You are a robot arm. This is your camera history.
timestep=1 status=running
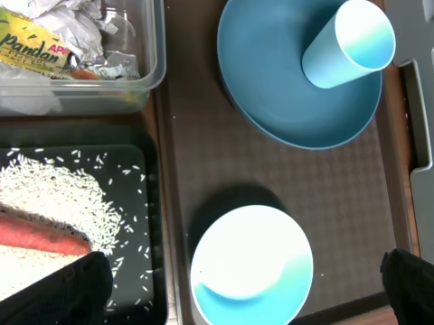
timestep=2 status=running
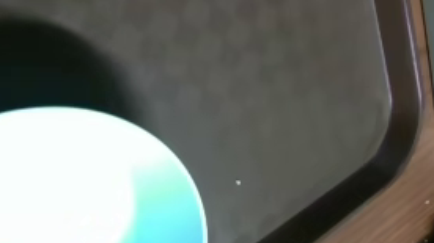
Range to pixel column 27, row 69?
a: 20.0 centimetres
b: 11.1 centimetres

a

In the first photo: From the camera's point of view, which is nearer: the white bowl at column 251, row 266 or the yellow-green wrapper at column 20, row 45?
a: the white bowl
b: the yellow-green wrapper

b

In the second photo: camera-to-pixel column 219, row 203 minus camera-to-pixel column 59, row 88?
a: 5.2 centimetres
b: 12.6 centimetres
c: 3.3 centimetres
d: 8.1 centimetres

a

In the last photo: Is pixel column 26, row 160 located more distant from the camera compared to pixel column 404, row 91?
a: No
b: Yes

a

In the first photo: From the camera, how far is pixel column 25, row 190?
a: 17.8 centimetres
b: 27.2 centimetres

b

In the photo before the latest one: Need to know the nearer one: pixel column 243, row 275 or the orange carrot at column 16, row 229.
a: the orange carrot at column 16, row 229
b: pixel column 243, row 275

a

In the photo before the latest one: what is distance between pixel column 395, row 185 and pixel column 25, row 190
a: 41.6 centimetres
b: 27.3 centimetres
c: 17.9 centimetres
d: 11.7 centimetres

a

